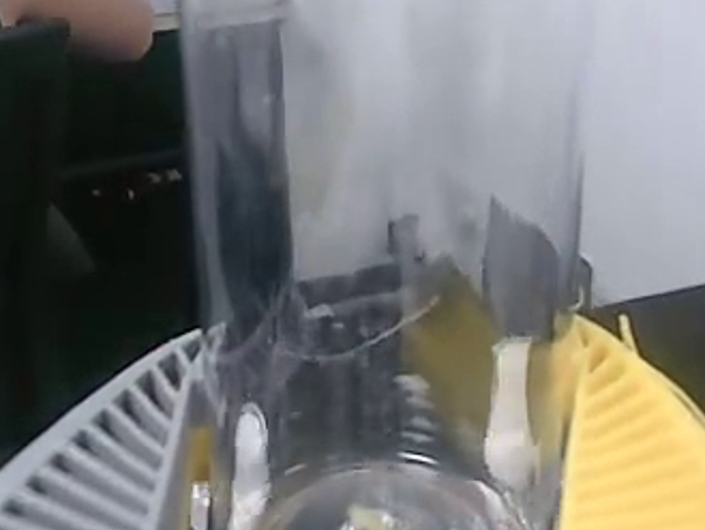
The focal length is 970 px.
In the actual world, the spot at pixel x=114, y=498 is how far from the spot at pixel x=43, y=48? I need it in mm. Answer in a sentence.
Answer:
As the crow flies, the spot at pixel x=114, y=498 to the spot at pixel x=43, y=48 is 649 mm.
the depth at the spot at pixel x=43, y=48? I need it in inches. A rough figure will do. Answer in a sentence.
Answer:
The range from the camera to the spot at pixel x=43, y=48 is 28 in.
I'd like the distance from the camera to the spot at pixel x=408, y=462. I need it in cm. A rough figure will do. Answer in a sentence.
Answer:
From the lens, the spot at pixel x=408, y=462 is about 14 cm away.
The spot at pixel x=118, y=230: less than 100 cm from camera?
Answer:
No
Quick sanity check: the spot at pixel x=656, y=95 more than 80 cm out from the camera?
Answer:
Yes
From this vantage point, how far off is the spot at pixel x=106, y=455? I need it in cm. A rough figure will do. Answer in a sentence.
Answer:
In this image, the depth of the spot at pixel x=106, y=455 is roughly 13 cm.
